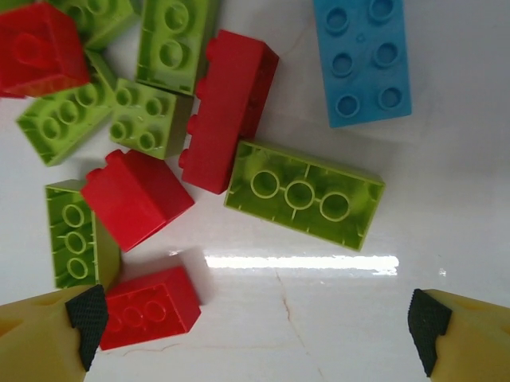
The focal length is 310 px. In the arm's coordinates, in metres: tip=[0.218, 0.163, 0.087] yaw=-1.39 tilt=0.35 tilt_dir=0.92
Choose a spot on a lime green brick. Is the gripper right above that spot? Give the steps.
Lime green brick: at (327, 200)
Where the gripper would land: (291, 227)
Error right in the image ≈ 0.018 m
Error up in the image ≈ 0.020 m
Image right, in the arm's axes = (cos(yaw), sin(yaw)) = (cos(-1.39), sin(-1.39)) = (0.180, -0.984)
Image up, in the arm's axes = (-sin(yaw), cos(yaw)) = (0.984, 0.180)
Move = error right × image right + error up × image up = 0.018 × (0.180, -0.984) + 0.020 × (0.984, 0.180) = (0.023, -0.014) m
Target = tip + move = (0.218, 0.163) + (0.023, -0.014) = (0.241, 0.149) m
Distance to move = √(0.023² + (-0.014)²) = 0.027 m
Lined up (within 0.02 m)? 0.027 ≥ 0.02, so no
